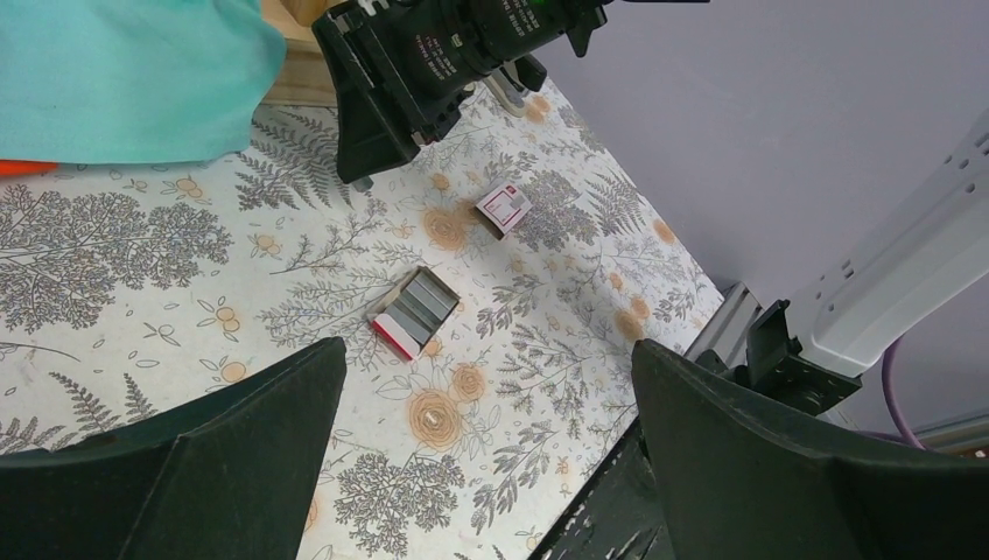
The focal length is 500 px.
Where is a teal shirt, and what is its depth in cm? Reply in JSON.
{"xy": [139, 76], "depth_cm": 29.6}
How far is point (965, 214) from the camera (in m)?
0.28
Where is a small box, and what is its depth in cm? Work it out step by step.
Position in the image: (409, 314)
Endpoints: (392, 290), (436, 331)
Span in pixels = √((436 - 392)² + (331 - 290)²) = 60 px
True span ≈ 4.5 cm
Depth = focal length · true span / span in pixels = 500 · 4.5 / 60 = 37.5 cm
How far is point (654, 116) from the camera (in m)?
0.73
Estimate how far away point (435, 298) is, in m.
0.38
